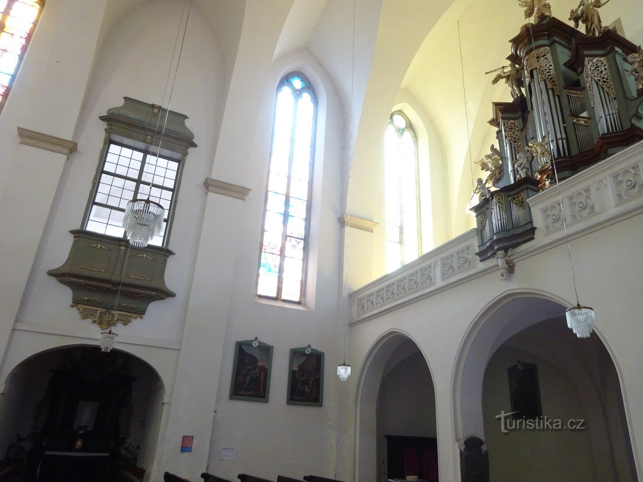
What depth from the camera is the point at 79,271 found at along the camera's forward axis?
9.64 metres

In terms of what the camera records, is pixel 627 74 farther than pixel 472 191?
No

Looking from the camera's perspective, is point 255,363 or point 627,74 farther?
point 255,363

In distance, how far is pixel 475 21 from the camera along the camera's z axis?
43.7ft

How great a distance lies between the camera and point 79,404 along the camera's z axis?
10.9 meters

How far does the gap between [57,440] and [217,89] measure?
28.8 ft

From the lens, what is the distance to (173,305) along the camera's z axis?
34.4 feet

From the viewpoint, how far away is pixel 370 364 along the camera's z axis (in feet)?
35.0

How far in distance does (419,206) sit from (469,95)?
343cm

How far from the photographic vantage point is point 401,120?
50.7 ft

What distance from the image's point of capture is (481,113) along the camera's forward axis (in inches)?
556

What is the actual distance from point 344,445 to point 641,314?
7.06 meters

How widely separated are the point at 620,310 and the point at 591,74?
4461 millimetres

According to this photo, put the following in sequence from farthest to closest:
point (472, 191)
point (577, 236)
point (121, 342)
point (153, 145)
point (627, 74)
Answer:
1. point (472, 191)
2. point (153, 145)
3. point (121, 342)
4. point (627, 74)
5. point (577, 236)

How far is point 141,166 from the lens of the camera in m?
11.4

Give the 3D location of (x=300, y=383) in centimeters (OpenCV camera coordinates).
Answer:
(-46, 317, 1109)

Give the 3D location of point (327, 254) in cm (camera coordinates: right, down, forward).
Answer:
(15, 33, 1239)

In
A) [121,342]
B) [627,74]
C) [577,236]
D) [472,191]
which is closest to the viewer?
[577,236]

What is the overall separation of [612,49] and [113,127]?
9950 mm

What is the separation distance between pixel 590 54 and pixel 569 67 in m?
0.50

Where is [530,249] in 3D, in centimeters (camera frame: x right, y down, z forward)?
(296, 12, 705)

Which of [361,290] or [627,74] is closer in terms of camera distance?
[627,74]

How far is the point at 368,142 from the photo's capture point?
43.0 feet
